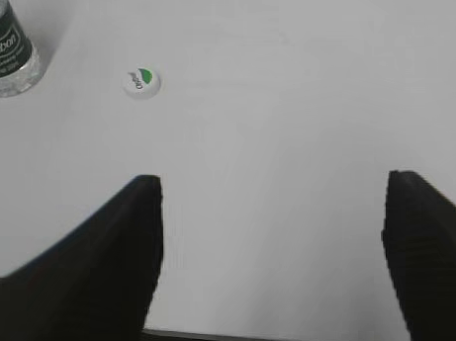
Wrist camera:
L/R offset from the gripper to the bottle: 21.2 cm to the left.
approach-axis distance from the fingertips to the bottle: 27.3 cm.
